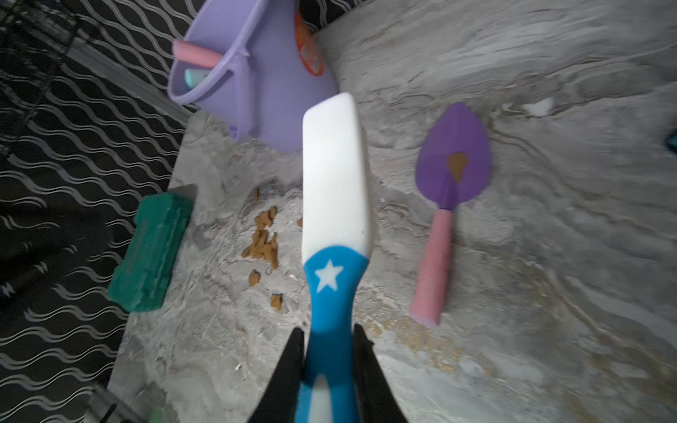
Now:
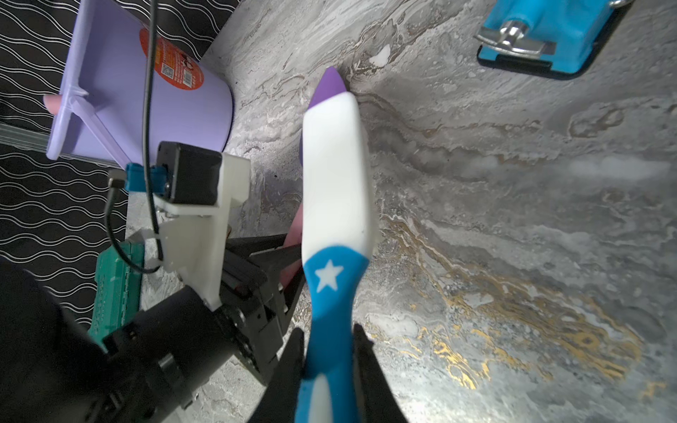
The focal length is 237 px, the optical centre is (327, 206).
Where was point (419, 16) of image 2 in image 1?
[595, 82]
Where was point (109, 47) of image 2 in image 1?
[274, 18]
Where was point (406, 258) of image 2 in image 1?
[540, 307]
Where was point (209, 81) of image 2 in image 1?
[326, 71]
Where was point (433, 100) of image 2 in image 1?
[601, 167]
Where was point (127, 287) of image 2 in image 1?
[171, 237]
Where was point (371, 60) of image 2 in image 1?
[526, 107]
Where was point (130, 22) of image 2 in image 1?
[289, 1]
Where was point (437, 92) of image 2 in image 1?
[607, 160]
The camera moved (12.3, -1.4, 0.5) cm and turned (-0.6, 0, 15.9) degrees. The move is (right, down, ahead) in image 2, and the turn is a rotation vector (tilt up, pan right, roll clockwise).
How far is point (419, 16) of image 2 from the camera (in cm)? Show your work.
Match in image 1: (595, 82)
Lens distortion: small, but non-square pixels can throw off triangulation
Estimated depth ≈ 20.6 cm
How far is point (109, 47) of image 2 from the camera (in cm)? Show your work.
Match in image 1: (274, 18)
Lens distortion: small, but non-square pixels can throw off triangulation
Estimated depth ≈ 25.2 cm
